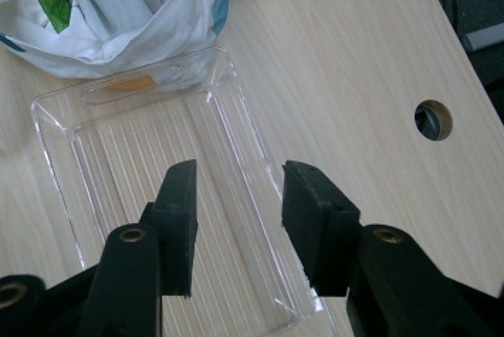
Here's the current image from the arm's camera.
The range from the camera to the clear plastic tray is 30.3 cm.
